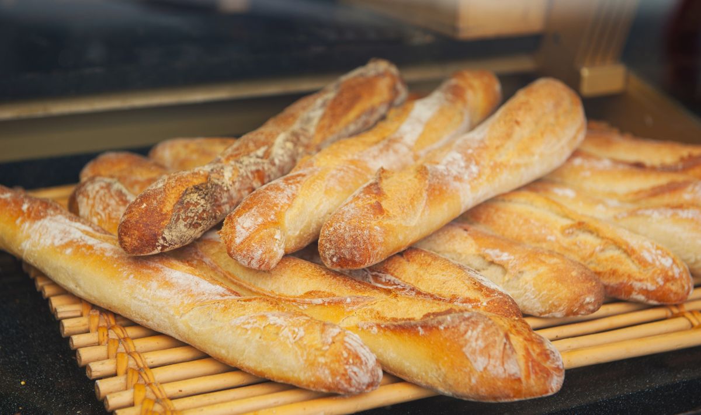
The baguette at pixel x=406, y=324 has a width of 0.077 m.
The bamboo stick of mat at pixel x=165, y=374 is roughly 0.013 m across.
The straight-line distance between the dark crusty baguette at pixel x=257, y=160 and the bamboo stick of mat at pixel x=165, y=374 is 0.239 m.
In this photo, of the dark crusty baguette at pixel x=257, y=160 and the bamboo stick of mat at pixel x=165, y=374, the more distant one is the dark crusty baguette.
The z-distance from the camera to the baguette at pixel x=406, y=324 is 0.787 m.
